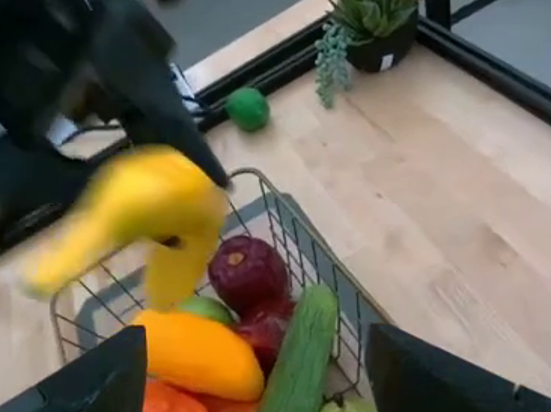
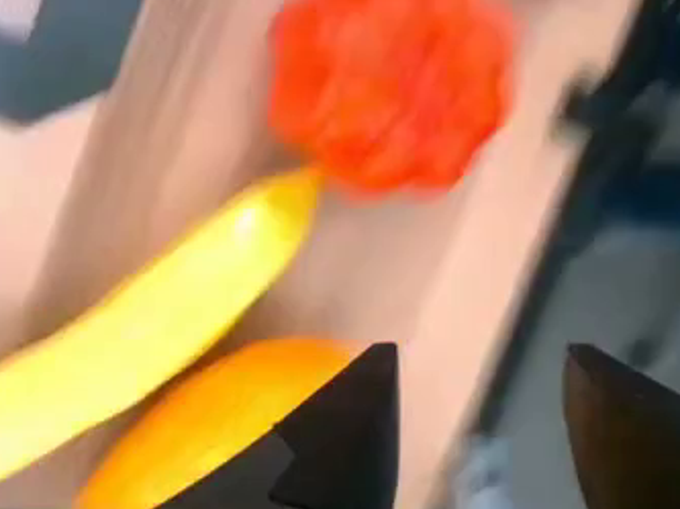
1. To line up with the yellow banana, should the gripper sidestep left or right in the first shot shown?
Left.
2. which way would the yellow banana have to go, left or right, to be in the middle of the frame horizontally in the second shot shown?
Right.
